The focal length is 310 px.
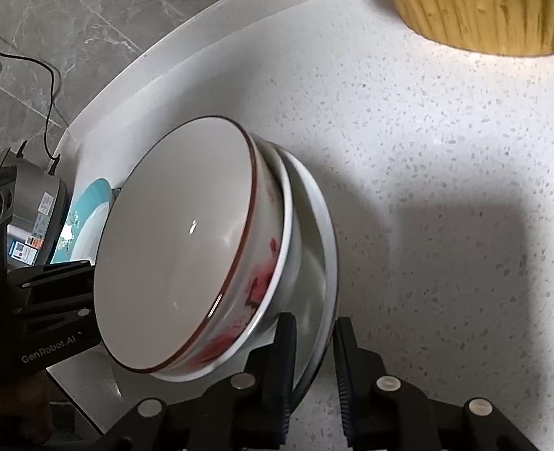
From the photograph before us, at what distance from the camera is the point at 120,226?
0.17 meters

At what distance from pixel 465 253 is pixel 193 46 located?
49.4 cm

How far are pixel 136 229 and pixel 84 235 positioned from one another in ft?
0.82

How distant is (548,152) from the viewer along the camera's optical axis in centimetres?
11.9

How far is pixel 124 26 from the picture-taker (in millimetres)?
404

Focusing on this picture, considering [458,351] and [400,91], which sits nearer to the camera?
[458,351]

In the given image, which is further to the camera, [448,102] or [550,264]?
[448,102]

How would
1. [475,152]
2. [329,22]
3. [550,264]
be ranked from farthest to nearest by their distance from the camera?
1. [329,22]
2. [475,152]
3. [550,264]

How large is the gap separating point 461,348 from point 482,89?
16.5 centimetres

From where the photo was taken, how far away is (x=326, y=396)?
14.1 cm

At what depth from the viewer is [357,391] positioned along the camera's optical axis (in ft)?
0.23

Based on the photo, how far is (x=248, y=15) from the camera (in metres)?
0.37

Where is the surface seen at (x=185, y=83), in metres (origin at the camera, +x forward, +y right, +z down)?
(0.406, -0.140, -0.211)

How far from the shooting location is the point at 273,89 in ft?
0.89

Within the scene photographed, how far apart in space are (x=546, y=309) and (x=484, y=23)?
0.607 ft

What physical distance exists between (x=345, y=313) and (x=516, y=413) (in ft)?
0.34

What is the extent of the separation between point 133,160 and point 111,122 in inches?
10.55

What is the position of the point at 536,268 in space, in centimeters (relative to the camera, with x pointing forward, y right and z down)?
(10.6, 12.4, 1.8)

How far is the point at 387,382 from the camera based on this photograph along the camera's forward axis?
0.07 m

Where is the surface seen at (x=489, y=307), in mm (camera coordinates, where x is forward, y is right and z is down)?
(114, 99, 37)

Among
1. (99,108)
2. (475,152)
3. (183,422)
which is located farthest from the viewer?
(99,108)

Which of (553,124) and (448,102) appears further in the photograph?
(448,102)

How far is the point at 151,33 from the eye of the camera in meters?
0.42
